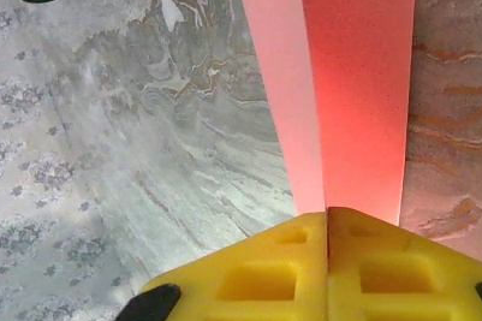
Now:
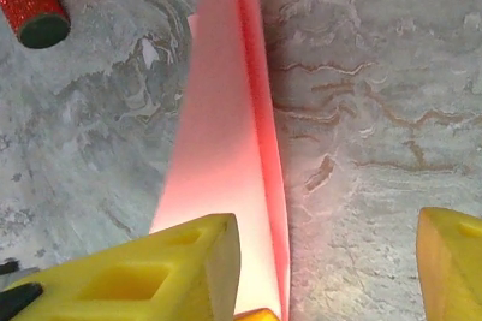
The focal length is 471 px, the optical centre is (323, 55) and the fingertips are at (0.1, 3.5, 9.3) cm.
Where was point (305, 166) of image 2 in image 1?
[422, 204]
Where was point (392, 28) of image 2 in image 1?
out of view
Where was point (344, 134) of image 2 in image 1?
out of view
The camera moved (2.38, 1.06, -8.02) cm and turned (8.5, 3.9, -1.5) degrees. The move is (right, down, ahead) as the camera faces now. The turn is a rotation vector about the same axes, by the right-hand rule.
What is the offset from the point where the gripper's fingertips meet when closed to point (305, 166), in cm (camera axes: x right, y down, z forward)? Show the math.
In image 1: (422, 204)
Lens distortion: small
Corrected for the turn = (422, 204) rotated by (-8.5, -3.9, 1.5) degrees = (389, 285)
Parallax in y = 285 − 166 = 119 px
Pixels from centre = 285 − 55 = 230 px
Depth = (focal length × move down − pixels from centre × move ahead) ÷ parallax = (471 × 1.06 − 230 × (-8.02)) ÷ 119 = (499.26 − (-1844.6)) ÷ 119 = 2343.86 ÷ 119 = 19.7 cm
Right of the camera = (x − centre x) × depth ÷ focal length = (305 − 323) × 19.7 ÷ 471 = -0.8 cm
Down from the camera = (y − centre y) × depth ÷ focal length = (166 − 55) × 19.7 ÷ 471 = 4.6 cm
From the fingertips = (right, down, depth) − fingertips = (-0.8, 4.6, 19.7) − (0.1, 3.5, 9.3) = (-0.9, 1.1, 10.4) cm
Between the fingers? no
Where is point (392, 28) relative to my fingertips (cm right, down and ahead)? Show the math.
In image 1: out of view, so can't triangulate
Depth by eye ≈ 14.8 cm
Right of the camera = (x − centre x) × depth ÷ focal length = (392 − 323) × 14.8 ÷ 471 = 2.2 cm
Down from the camera = (y − centre y) × depth ÷ focal length = (28 − 55) × 14.8 ÷ 471 = -0.8 cm
From the fingertips = (right, down, depth) − fingertips = (2.2, -0.8, 14.8) − (0.1, 3.5, 9.3) = (2.1, -4.3, 5.5) cm
Between the fingers? no
